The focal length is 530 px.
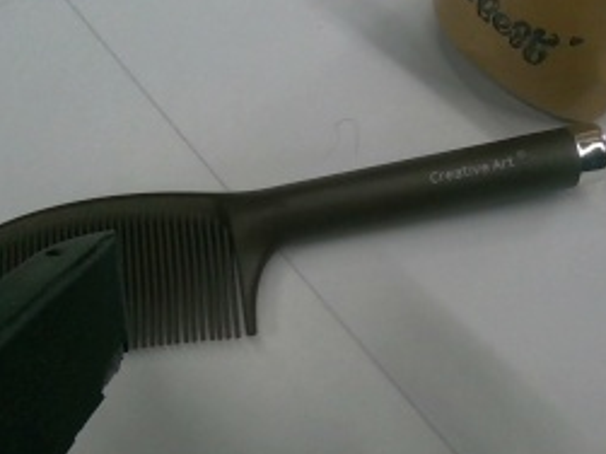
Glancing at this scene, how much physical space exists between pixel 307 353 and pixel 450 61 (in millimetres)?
116

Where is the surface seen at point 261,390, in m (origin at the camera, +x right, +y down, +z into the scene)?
(-0.012, 0.048, 0.157)

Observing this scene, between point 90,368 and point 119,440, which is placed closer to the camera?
point 90,368

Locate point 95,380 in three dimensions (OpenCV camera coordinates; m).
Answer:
(-0.032, 0.024, 0.083)

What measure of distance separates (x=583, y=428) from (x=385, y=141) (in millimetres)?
107

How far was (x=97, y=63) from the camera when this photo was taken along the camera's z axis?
8.19 inches

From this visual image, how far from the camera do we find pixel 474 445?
0.144 meters

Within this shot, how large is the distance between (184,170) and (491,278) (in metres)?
0.109

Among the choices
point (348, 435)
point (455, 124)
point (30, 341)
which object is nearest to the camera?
point (30, 341)

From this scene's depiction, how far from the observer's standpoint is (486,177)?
0.153 metres

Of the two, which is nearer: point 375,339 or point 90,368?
point 90,368

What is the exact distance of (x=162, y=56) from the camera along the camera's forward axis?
0.206 metres

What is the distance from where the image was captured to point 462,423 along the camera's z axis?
0.146m

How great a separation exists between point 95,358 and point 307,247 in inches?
3.74

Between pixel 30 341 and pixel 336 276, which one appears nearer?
pixel 30 341

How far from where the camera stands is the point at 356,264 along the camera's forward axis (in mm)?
167

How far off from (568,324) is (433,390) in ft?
0.148

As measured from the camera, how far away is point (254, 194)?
16.5 cm

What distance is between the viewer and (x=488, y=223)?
0.545ft

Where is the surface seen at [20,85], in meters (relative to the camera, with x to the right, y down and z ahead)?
(-0.109, -0.055, 0.208)

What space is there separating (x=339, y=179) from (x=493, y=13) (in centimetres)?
6.8

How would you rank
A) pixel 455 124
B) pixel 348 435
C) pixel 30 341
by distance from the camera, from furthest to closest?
pixel 455 124 > pixel 348 435 > pixel 30 341

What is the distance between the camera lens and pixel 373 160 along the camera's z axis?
0.179m
